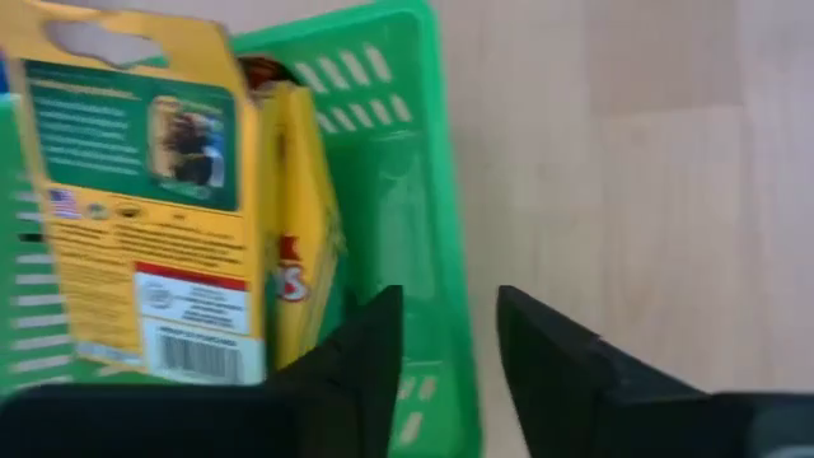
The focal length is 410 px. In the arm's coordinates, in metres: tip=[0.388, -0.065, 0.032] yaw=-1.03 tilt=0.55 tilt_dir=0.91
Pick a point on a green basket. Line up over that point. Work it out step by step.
Green basket: pixel (360, 51)
Where the gripper would land: (448, 304)
Gap right in the picture ~ -0.019 m
Gap up in the picture ~ 0.065 m
Picture right, in the arm's axes = (cos(yaw), sin(yaw)) = (cos(-1.03), sin(-1.03)) = (0.515, -0.857)
Picture up, in the arm's axes = (-sin(yaw), cos(yaw)) = (0.857, 0.515)
Move = gap right * picture right + gap up * picture up = -0.019 * (0.515, -0.857) + 0.065 * (0.857, 0.515) = (0.046, 0.050) m
New position = tip + move = (0.388, -0.065) + (0.046, 0.050) = (0.434, -0.015) m
Length of the move = sqrt(0.046**2 + 0.050**2) = 0.068 m
Lined up before the move (within 0.02 m)? 0.068 >= 0.02, so no
